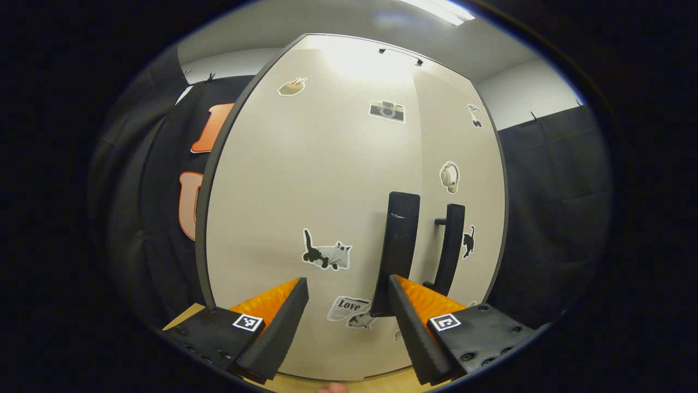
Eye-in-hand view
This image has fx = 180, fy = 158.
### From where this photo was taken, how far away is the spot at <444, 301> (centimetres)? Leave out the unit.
8.7

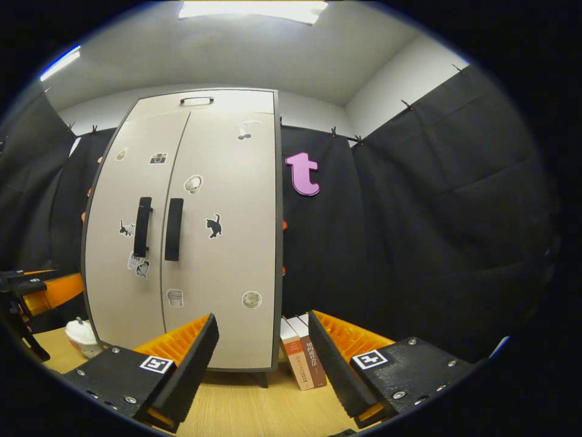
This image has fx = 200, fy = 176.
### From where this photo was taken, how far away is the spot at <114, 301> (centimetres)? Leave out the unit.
28.7

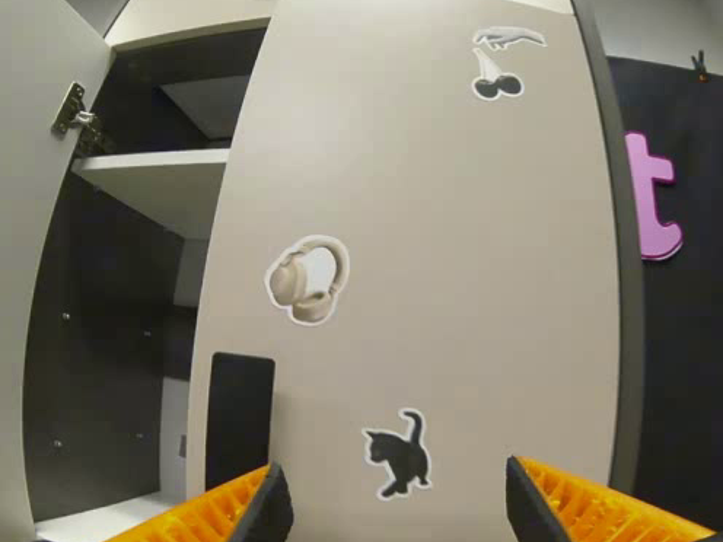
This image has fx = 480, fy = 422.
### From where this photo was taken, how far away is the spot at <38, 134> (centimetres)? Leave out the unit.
36.0

